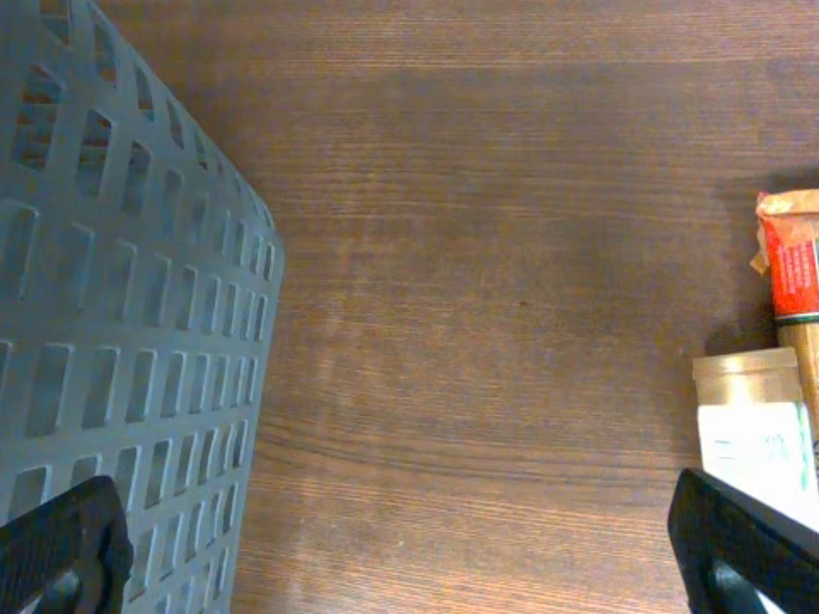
In this image, the grey slotted basket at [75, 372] sits on the gripper's left.
The camera sees the grey slotted basket at a depth of 0.172m.
